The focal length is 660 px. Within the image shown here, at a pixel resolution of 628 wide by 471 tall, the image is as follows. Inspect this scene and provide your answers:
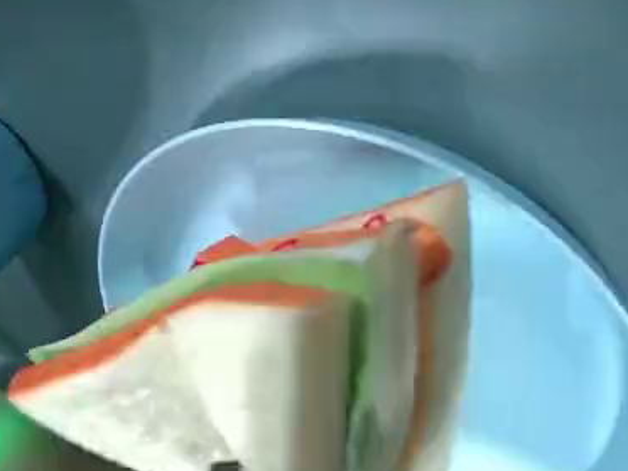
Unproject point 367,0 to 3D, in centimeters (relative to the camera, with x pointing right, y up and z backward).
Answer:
(1.2, 5.3, -15.1)

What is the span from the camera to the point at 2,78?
22.9 centimetres

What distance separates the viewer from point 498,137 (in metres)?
0.154

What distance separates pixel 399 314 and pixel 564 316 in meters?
0.071

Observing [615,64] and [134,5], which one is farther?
[134,5]

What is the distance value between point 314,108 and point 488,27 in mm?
51

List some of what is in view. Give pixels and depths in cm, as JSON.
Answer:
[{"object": "round white plate", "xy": [535, 419], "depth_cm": 18.7}, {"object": "triangular pale-bread sandwich", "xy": [301, 368], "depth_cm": 10.2}]

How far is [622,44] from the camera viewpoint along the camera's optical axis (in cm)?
13.0

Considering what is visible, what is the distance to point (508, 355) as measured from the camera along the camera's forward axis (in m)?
0.181

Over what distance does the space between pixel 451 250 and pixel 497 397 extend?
86 millimetres

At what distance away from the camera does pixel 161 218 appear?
20.4 centimetres

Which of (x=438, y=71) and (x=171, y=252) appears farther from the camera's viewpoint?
(x=171, y=252)

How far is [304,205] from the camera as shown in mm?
185

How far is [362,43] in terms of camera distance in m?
0.157

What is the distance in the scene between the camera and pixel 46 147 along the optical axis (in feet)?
0.782

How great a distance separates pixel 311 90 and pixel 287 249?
60 millimetres

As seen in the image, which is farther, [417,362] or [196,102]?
[196,102]

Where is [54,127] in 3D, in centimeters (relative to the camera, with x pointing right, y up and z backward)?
(-8.9, 3.7, -23.0)
